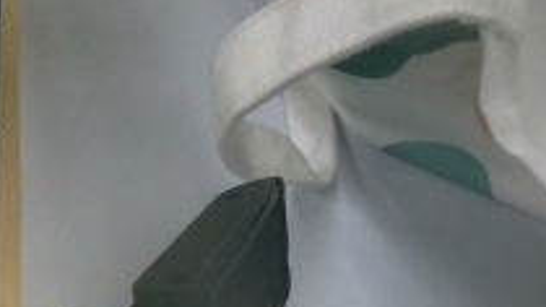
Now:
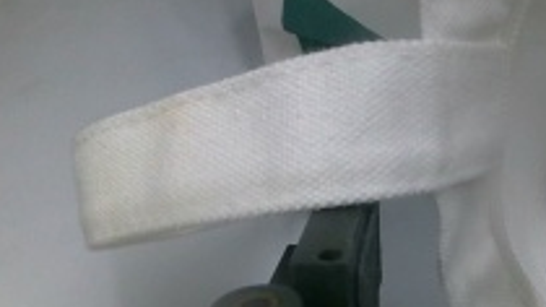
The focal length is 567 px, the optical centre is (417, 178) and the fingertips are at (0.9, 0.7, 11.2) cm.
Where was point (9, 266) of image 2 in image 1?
[77, 262]
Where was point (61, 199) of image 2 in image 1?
[117, 205]
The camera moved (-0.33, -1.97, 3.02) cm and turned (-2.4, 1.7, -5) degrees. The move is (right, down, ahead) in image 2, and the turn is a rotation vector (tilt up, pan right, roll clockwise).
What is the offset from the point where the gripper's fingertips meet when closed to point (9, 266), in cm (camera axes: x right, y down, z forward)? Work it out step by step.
Same point in image 1: (77, 262)
Lens distortion: small
Corrected for the turn = (77, 262) rotated by (2.4, -1.7, 5) degrees = (50, 208)
Parallax in y = 208 - 266 = -58 px
Pixels from centre = 208 - 178 = 30 px
Depth = (focal length × move down - pixels from centre × move ahead) / parallax = (567 × (-1.97) - 30 × 3.02) / (-58) = (-1116.99 - 90.6) / (-58) = -1207.59 / (-58) = 20.8 cm
Right of the camera ≈ -15.1 cm
Down from the camera ≈ 3.3 cm
Offset = (right, down, depth) - fingertips = (-15.1, 3.3, 20.8) - (0.9, 0.7, 11.2) = (-16.0, 2.6, 9.6) cm
Between the fingers? no
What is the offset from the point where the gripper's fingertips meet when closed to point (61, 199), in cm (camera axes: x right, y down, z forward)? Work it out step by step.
Same point in image 1: (117, 205)
Lens distortion: small
Corrected for the turn = (117, 205) rotated by (2.4, -1.7, 5) degrees = (95, 154)
Parallax in y = 154 - 199 = -45 px
Pixels from centre = 154 - 178 = -24 px
Depth = (focal length × move down - pixels from centre × move ahead) / parallax = (567 × (-1.97) - (-24) × 3.02) / (-45) = (-1116.99 - (-72.48)) / (-45) = -1044.51 / (-45) = 23.2 cm
Right of the camera ≈ -14.7 cm
Down from the camera ≈ 0.8 cm
Offset = (right, down, depth) - fingertips = (-14.7, 0.8, 23.2) - (0.9, 0.7, 11.2) = (-15.6, 0.1, 12.0) cm
Between the fingers? no
